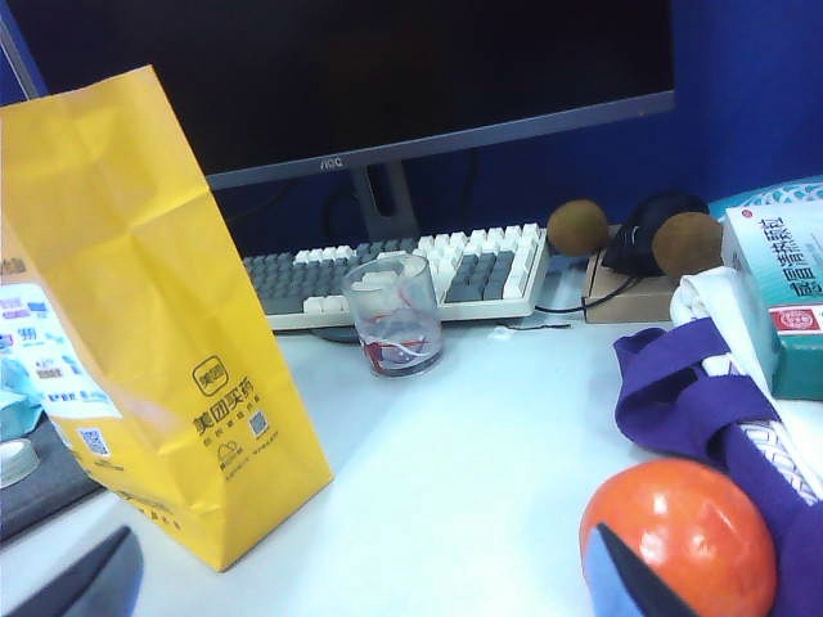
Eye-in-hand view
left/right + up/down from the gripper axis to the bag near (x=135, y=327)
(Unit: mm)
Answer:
left 145 mm / down 90 mm
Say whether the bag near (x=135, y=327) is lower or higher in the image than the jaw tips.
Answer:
higher
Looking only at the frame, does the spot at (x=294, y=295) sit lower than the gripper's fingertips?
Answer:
no
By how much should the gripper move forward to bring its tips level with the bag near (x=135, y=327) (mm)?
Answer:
194 mm
